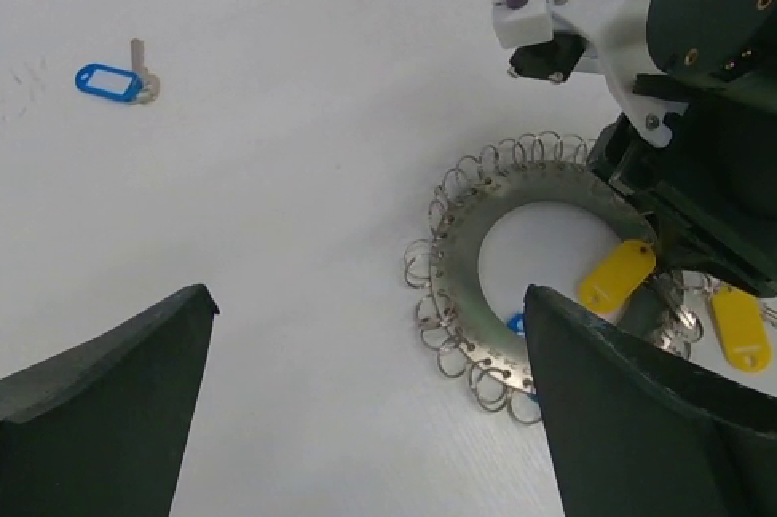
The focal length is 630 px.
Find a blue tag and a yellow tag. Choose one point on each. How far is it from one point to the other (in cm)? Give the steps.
Blue tag: at (104, 80), depth ≈ 41.3 cm
Yellow tag: at (603, 291), depth ≈ 33.9 cm
Difference across the image ≈ 33.0 cm
Depth difference = 41.3 − 33.9 = 7.4 cm
Total distance = √(difference across the image² + depth difference²) = √(33.0² + 7.4²) = 33.8 cm
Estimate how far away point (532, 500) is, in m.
0.307
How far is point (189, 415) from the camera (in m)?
0.135
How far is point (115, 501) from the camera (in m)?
0.096
